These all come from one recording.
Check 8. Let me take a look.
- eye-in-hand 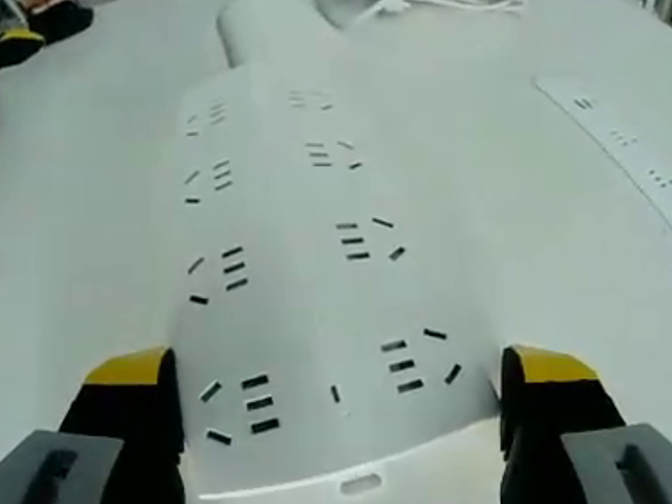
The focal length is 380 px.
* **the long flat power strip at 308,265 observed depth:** 11.5 cm
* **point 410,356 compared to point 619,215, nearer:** point 410,356
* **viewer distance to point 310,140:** 15.1 cm
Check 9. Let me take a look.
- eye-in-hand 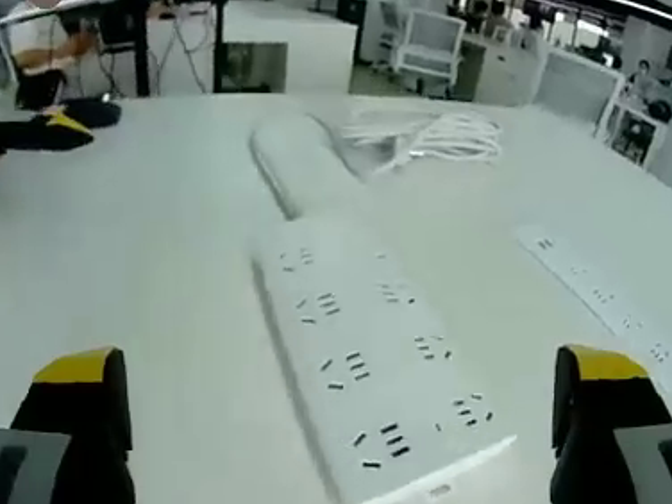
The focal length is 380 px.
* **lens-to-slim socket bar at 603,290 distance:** 29.5 cm
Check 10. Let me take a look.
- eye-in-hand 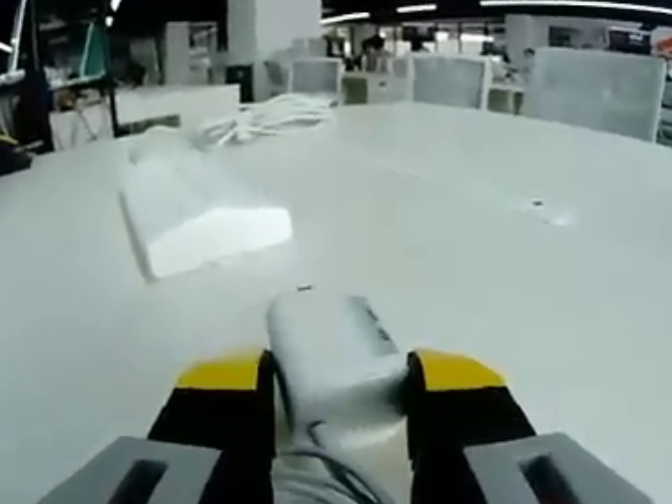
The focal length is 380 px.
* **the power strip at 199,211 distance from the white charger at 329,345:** 13.5 cm
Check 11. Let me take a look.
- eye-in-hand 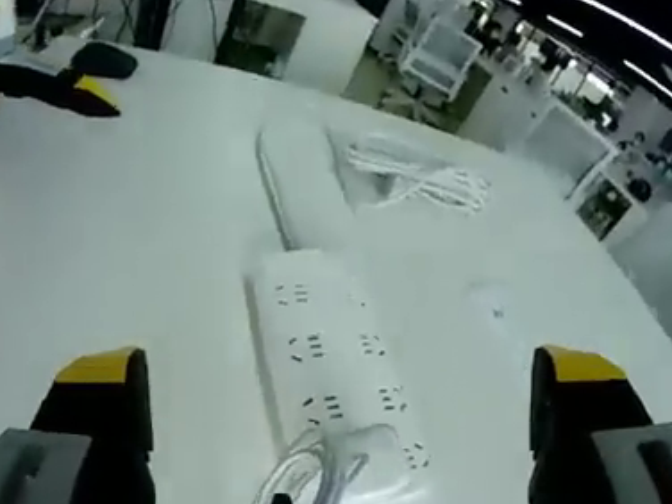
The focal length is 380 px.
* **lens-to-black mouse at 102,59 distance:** 38.9 cm
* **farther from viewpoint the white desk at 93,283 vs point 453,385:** point 453,385
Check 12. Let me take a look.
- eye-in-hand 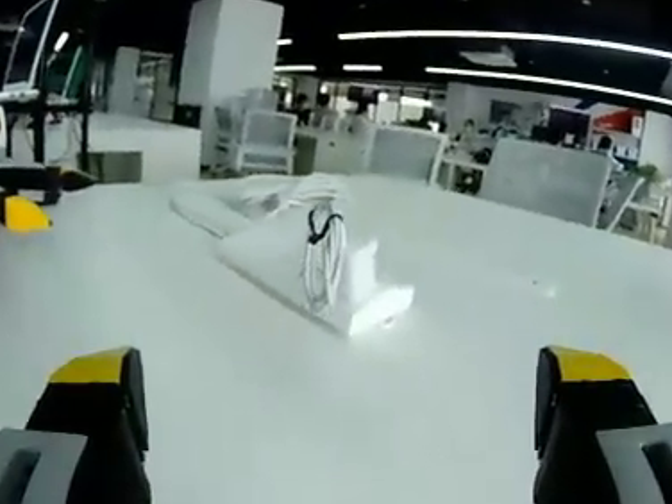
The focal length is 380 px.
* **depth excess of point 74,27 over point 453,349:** 95.6 cm
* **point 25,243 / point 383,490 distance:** 44.3 cm
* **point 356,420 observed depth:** 21.0 cm
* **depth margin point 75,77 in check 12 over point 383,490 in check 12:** 106.7 cm
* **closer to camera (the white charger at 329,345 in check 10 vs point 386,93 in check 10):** the white charger at 329,345 in check 10
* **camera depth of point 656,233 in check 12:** 181.7 cm
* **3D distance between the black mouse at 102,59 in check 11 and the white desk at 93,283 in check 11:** 35.0 cm
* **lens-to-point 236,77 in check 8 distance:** 18.2 cm
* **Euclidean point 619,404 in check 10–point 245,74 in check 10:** 483.4 cm
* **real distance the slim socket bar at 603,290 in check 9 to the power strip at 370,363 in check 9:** 26.0 cm
